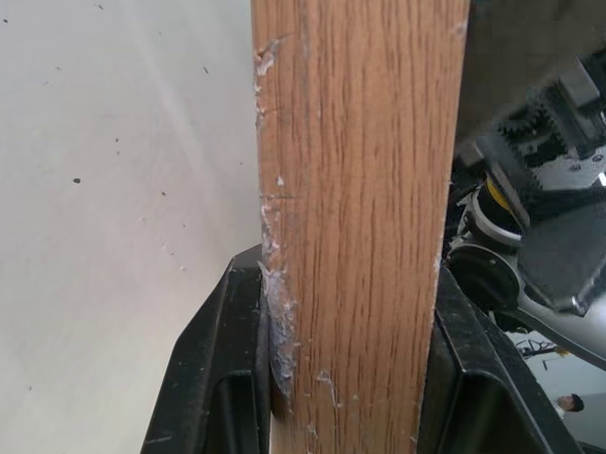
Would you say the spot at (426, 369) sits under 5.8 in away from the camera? Yes
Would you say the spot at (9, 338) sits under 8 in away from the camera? Yes
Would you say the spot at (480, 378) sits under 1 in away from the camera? No
